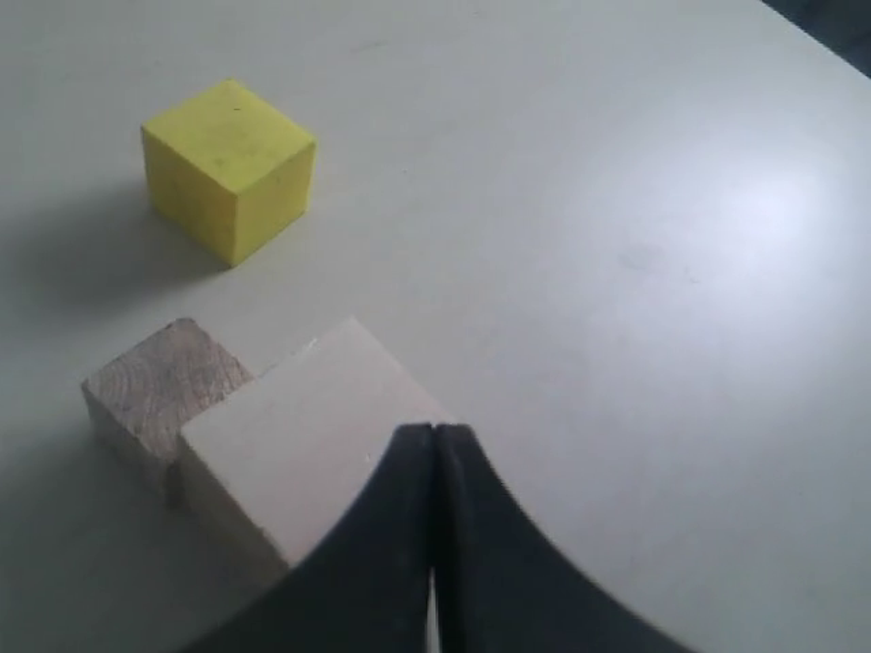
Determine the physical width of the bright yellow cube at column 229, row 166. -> Just about 8.7 centimetres.
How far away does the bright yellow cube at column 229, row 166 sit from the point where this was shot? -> I'd estimate 31.4 centimetres.
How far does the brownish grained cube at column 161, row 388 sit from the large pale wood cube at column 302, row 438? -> About 6.5 centimetres apart.
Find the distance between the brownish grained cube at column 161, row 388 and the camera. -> Roughly 25.9 centimetres.
